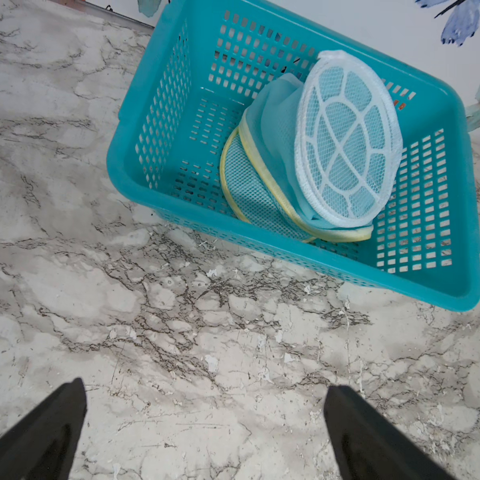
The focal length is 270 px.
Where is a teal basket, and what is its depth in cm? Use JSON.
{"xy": [220, 47], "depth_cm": 32.8}
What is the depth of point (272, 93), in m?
0.31
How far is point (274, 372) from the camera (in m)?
0.29
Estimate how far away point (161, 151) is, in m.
0.29
